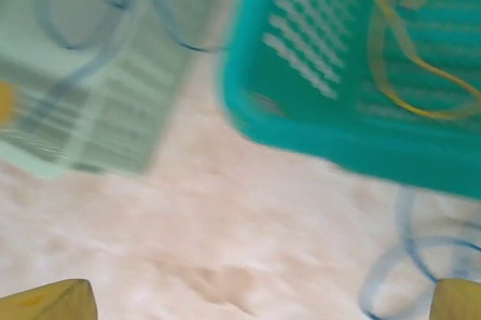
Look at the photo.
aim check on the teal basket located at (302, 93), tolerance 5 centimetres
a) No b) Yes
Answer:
b) Yes
